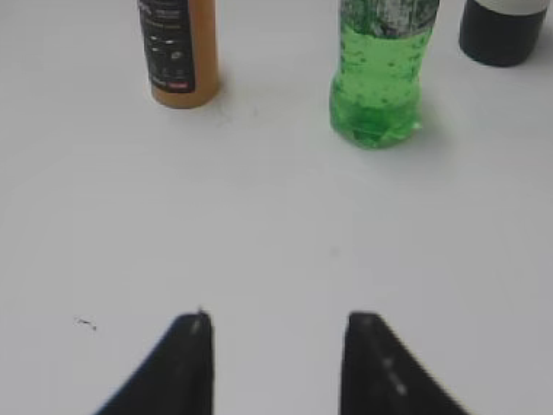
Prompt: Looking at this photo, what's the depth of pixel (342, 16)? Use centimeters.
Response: 45.0

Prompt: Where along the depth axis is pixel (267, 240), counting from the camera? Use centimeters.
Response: 45.7

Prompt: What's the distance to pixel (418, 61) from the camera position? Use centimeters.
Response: 46.9

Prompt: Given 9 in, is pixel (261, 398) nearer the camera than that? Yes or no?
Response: no

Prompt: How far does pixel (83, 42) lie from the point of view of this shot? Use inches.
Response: 23.3

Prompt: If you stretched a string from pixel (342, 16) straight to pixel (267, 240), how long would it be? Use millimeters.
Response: 151

